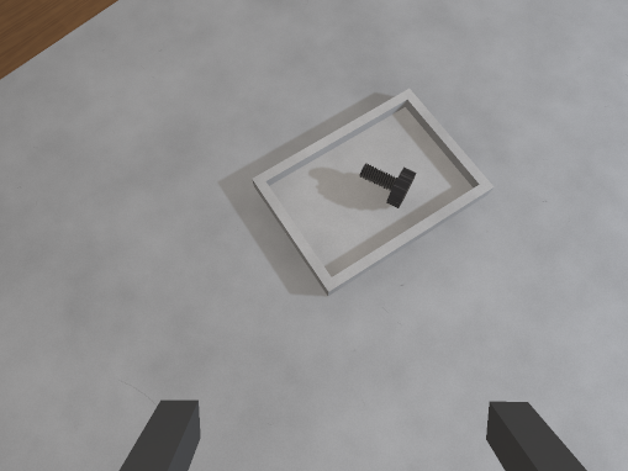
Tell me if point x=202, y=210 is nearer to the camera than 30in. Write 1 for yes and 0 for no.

1

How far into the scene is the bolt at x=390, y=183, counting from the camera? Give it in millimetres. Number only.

293

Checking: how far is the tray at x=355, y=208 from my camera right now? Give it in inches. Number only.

12.0

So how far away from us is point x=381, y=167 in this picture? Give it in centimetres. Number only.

31.4

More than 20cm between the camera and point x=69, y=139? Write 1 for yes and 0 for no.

1

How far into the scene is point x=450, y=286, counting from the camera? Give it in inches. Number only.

11.4

